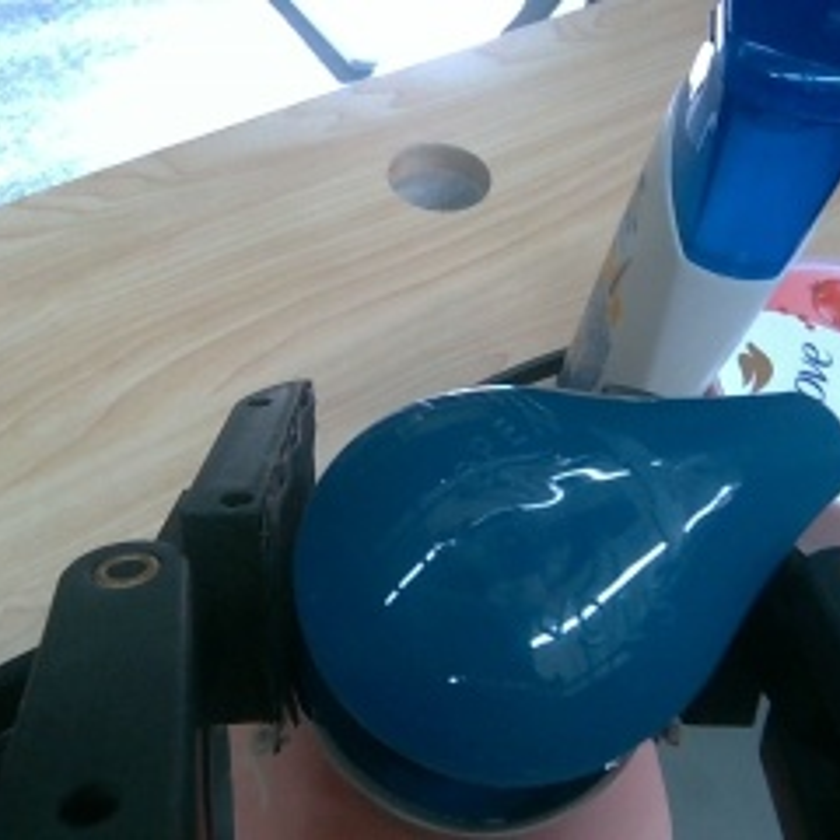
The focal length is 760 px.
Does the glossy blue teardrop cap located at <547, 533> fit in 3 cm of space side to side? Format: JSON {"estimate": false}
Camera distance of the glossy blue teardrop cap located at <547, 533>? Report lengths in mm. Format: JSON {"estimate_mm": 73}
